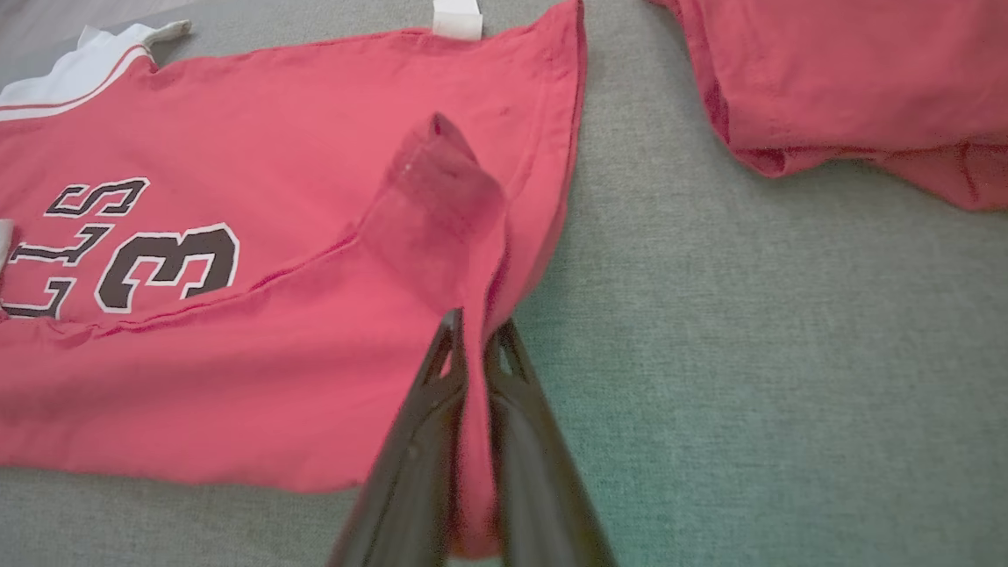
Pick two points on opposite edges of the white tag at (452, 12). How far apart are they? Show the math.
Actual size: about 2.6 cm
Edges: (434, 12), (479, 12)
Size in the image = 479 - 434 = 45 px
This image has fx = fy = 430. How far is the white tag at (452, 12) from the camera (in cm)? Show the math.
Distance from the camera = focal length * actual size / size in the image = 430 * 2.6 / 45 = 24.8 cm
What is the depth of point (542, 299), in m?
0.165
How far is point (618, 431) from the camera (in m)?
0.144
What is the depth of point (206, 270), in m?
0.190
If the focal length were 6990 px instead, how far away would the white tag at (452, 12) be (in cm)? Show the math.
Distance from the camera = focal length * actual size / size in the image = 6990 * 2.6 / 45 = 403.9 cm
